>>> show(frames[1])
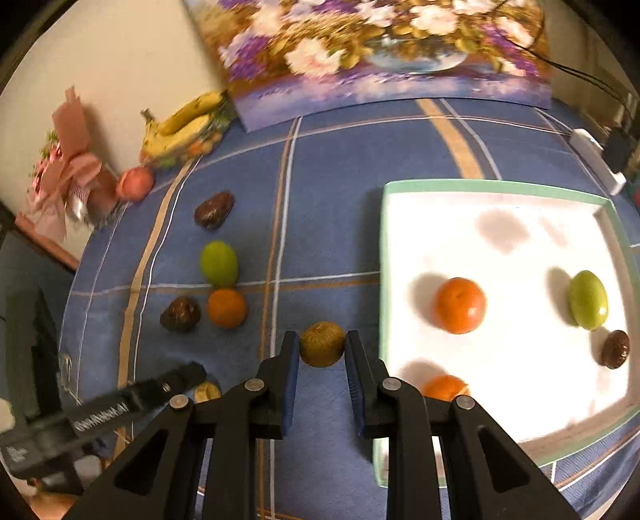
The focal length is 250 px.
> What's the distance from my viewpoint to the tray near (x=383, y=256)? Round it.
Approximately 17 centimetres
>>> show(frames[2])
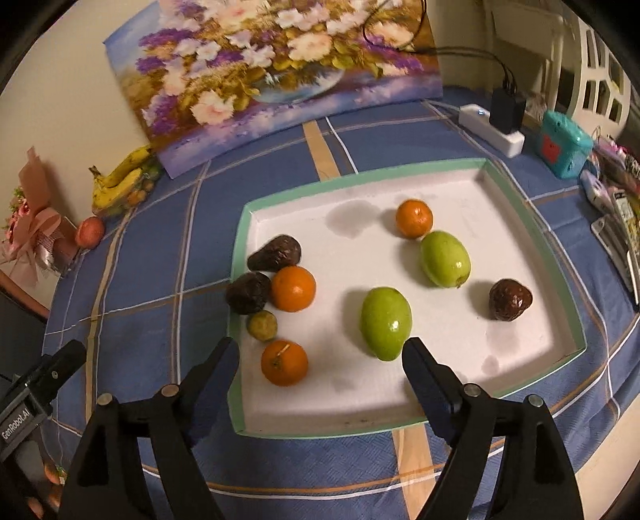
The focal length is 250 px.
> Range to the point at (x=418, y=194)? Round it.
Approximately 25 centimetres
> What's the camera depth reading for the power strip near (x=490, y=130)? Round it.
Approximately 26 centimetres
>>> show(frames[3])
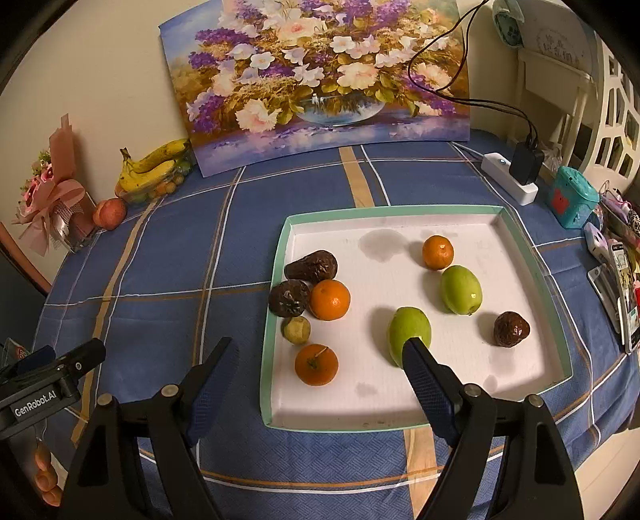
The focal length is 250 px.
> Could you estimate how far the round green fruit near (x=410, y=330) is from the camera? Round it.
Approximately 18 centimetres
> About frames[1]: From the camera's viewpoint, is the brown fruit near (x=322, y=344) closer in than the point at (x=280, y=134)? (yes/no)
Yes
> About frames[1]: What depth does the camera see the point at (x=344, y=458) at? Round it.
Approximately 13 centimetres
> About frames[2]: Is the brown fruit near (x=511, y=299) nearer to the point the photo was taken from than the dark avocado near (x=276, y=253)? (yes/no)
Yes
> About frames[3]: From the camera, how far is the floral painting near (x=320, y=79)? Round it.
Approximately 35 centimetres
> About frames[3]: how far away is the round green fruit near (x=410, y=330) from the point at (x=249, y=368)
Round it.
Approximately 15 centimetres
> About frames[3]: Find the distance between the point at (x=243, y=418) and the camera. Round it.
Approximately 18 centimetres
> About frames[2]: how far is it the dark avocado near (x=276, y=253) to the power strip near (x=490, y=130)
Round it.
Approximately 35 centimetres
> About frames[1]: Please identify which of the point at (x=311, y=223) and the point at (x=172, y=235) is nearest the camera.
The point at (x=311, y=223)
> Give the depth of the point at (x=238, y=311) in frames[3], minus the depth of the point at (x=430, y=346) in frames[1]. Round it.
10 centimetres
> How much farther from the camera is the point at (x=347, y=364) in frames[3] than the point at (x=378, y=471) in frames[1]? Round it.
10 centimetres
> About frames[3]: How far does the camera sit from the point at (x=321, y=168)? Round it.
Approximately 39 centimetres
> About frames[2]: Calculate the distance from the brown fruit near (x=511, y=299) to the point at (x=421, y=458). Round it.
Approximately 13 centimetres
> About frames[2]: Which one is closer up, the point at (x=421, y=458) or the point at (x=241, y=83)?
The point at (x=421, y=458)
